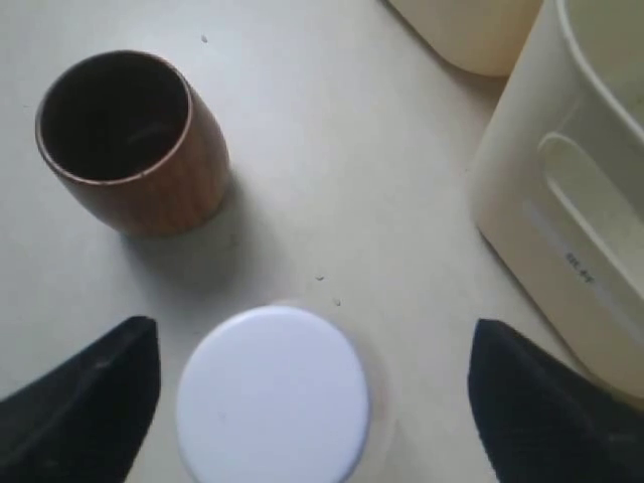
- how far between the plain white cap at (272, 394) and point (218, 198)
- 16.5 cm
- In this image, which is closer: point (59, 311) or the plain white cap at (272, 394)?
- the plain white cap at (272, 394)
- How far are point (109, 121) and point (511, 265) from each other?
- 20.8 cm
- Quick one: depth of point (511, 265)?
- 24.2 cm
- Would point (218, 198) be more than 49 cm from the camera in this shot? Yes or no?
- no
- What's the z-distance of point (626, 25) from the camera?
- 23.3 cm
- From the camera, how far is point (193, 102)?
- 21.1 cm
- What's the z-distance of point (109, 121) from the camera?
- 24.2 cm
